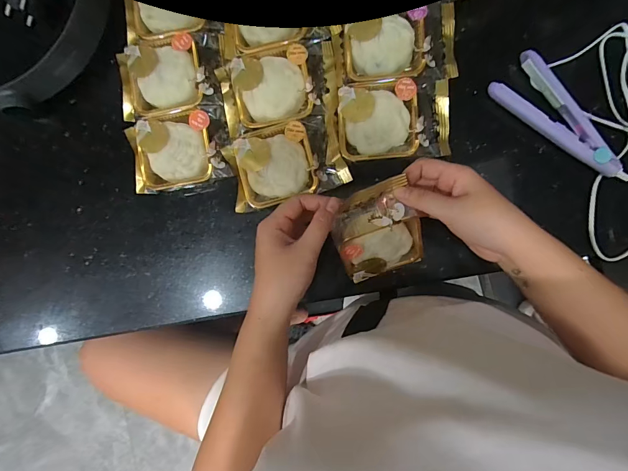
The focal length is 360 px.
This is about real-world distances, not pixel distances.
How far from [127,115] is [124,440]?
53.60 inches

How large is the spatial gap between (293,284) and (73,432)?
1512 mm

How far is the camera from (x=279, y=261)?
0.32 metres

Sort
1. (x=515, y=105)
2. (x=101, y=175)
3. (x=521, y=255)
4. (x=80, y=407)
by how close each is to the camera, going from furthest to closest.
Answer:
(x=80, y=407), (x=101, y=175), (x=515, y=105), (x=521, y=255)

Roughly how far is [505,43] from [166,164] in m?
0.81

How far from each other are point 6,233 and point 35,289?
0.09 meters

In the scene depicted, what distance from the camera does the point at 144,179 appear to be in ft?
1.45

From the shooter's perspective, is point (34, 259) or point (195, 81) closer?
point (195, 81)

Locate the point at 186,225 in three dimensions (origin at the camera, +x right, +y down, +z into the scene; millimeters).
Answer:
(-167, -13, 465)

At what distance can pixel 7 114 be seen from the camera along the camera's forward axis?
17.38 inches

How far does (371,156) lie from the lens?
16.42 inches

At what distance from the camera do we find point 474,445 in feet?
0.49

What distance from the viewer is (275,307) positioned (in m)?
0.31

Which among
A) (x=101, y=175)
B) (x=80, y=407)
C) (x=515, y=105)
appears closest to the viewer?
(x=515, y=105)

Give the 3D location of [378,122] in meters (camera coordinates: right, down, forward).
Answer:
(0.074, -0.130, 0.408)

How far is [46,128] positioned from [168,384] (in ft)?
1.39

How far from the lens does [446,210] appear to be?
328 mm

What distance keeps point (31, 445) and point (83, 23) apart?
64.09 inches

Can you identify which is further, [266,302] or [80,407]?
[80,407]

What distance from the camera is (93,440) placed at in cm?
132.6

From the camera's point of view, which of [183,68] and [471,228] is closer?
[471,228]

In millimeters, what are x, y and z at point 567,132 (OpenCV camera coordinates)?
(288, -117, 404)

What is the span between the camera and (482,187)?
12.53 inches
